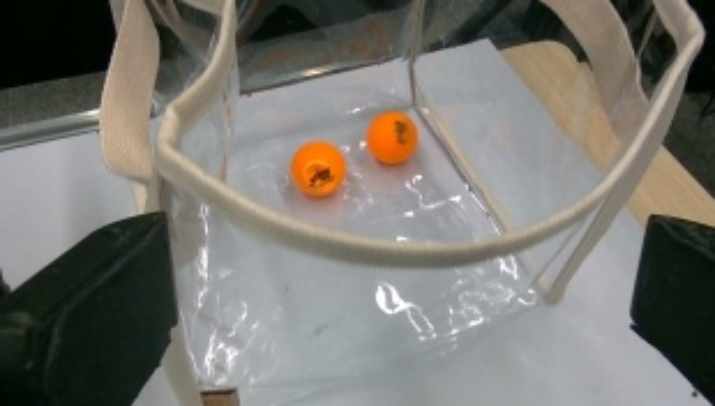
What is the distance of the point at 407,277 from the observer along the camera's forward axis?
1.151ft

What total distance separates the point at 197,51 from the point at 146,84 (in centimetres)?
3.0

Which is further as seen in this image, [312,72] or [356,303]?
[312,72]

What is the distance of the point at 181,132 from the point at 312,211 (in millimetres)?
235

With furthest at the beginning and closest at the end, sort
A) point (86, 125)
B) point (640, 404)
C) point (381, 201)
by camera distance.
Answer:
point (86, 125) > point (381, 201) > point (640, 404)

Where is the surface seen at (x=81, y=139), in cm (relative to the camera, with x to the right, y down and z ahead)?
(-22.2, -5.1, 40.4)

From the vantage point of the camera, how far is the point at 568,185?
15.96 inches

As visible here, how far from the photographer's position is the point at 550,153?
0.425m

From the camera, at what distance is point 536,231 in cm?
12.8

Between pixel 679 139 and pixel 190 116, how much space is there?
4.893 feet

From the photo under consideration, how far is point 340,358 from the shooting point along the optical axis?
0.317m

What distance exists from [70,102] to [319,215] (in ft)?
3.956

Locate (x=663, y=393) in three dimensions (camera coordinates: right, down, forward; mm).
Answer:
(192, 120, 312)

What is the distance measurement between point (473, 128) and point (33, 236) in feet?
1.153

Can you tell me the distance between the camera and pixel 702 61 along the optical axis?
138.1 cm

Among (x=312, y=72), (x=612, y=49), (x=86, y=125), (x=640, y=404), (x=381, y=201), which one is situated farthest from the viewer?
(x=86, y=125)

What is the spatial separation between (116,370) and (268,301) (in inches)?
10.70

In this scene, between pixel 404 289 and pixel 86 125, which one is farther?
pixel 86 125

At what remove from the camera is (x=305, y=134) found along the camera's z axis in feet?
1.382

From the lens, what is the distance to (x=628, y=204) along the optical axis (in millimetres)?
403

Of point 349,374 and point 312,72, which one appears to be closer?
point 349,374

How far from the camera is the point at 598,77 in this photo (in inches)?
10.05

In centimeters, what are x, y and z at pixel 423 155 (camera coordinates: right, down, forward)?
(5.5, -3.9, 41.5)
